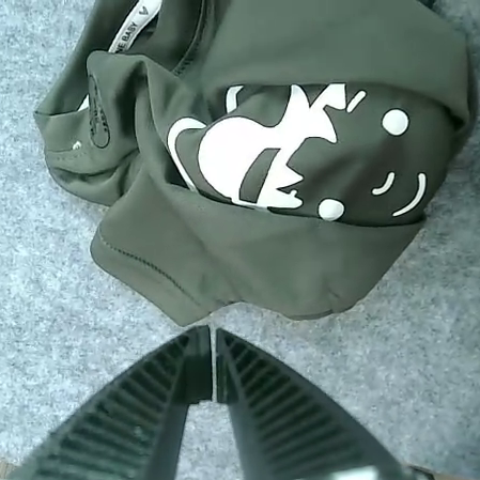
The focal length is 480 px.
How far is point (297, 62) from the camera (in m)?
0.19
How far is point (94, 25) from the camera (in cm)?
22.0
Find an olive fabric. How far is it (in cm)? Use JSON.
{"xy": [265, 144], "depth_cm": 19.4}
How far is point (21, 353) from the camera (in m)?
0.28
